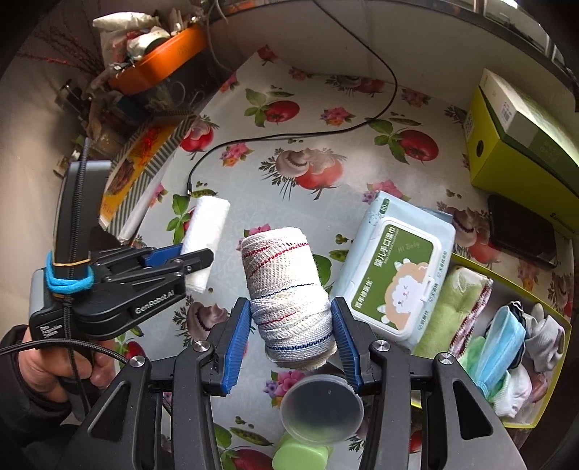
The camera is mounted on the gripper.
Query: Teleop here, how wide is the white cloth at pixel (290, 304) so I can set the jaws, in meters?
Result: 0.041
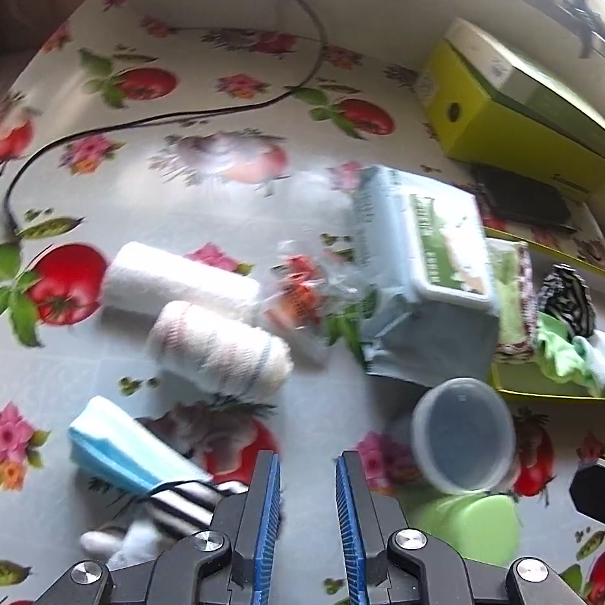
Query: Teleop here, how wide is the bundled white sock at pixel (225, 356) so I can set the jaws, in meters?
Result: 0.043
